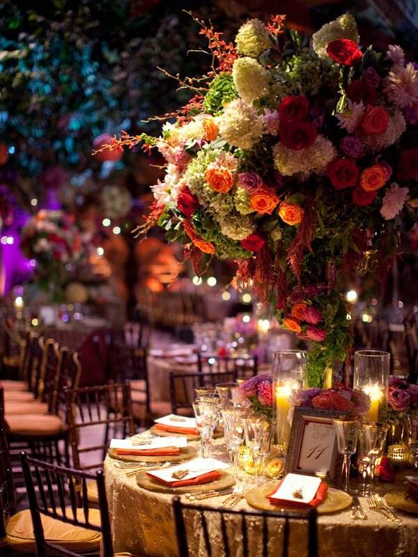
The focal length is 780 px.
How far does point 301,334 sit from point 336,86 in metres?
1.02

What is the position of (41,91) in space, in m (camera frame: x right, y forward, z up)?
(-1.54, 7.11, 1.72)

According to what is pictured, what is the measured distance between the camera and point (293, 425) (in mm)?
2920

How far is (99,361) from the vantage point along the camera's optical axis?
855 centimetres

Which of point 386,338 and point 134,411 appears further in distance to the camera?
point 386,338

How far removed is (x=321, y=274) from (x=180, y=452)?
958 millimetres

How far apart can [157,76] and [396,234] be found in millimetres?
5008

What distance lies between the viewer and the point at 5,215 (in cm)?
845

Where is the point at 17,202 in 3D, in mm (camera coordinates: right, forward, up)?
(-2478, 10016, 976)

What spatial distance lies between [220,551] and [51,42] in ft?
16.0

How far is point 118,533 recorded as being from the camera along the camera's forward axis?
9.61 ft

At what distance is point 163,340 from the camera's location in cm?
1166

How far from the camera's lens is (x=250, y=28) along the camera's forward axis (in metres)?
3.02

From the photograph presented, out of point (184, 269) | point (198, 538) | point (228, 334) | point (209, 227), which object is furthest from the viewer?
point (228, 334)

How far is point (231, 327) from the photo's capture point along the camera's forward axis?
6961 mm

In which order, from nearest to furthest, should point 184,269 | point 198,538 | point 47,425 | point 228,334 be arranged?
1. point 198,538
2. point 184,269
3. point 47,425
4. point 228,334

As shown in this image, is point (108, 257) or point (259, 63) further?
point (108, 257)

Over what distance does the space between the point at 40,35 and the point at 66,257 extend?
12.7 feet

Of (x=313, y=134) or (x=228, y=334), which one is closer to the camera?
(x=313, y=134)

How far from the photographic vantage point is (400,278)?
10.8 m

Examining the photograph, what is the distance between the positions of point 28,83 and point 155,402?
2.92m

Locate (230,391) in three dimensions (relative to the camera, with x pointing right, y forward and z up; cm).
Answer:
(10, 352, -51)

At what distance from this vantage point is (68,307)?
10.4m
